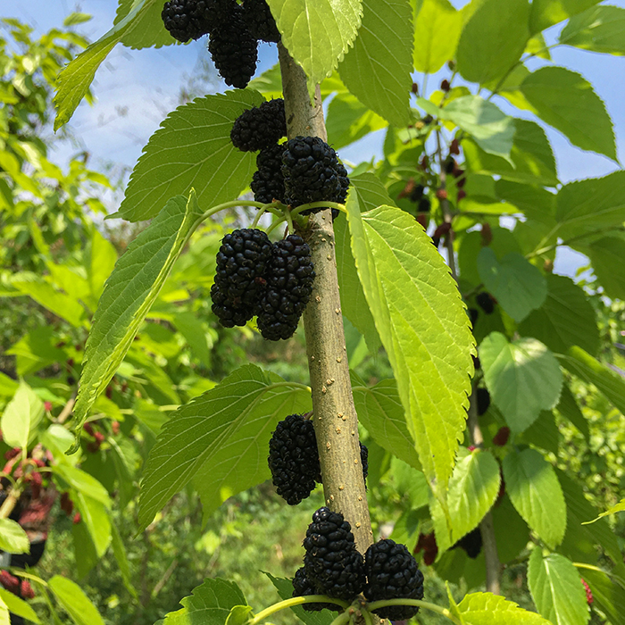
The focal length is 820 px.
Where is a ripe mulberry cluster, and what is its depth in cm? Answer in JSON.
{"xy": [262, 282], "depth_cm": 22.6}
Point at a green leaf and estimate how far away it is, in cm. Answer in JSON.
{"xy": [417, 329], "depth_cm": 19.4}
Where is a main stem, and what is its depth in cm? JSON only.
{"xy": [328, 337], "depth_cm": 23.0}
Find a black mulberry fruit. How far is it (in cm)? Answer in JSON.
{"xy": [286, 288], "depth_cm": 21.9}
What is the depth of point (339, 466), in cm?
22.3
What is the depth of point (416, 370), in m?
0.188
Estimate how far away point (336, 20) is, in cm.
19.3
